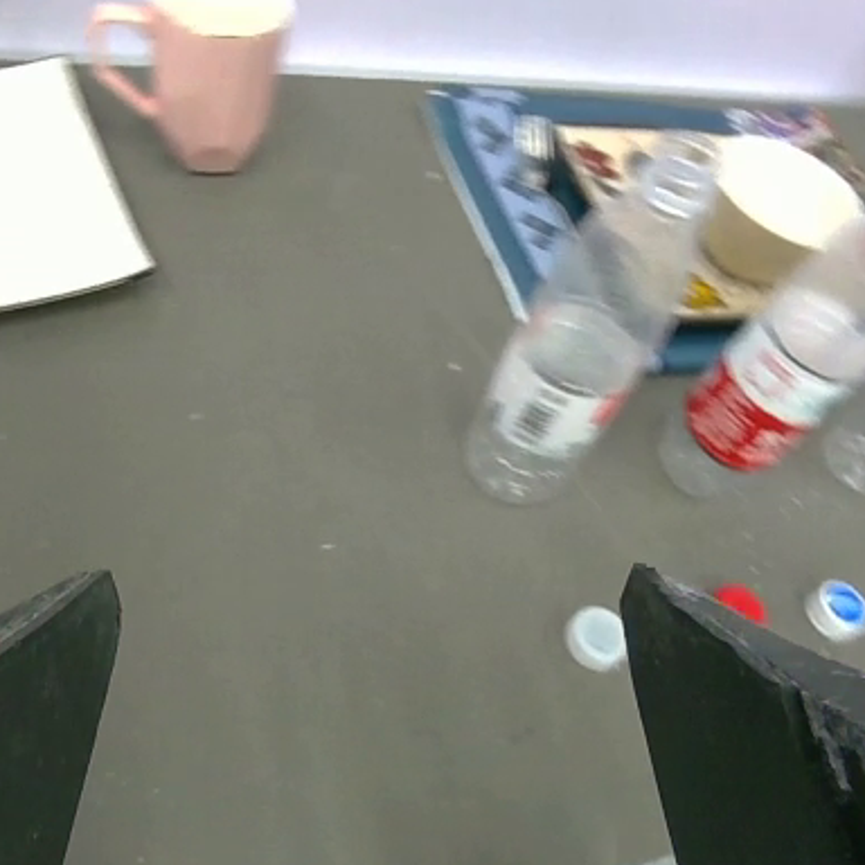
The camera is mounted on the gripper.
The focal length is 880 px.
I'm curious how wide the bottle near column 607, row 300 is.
Around 0.061 m.
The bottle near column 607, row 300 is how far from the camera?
Around 0.389 m.
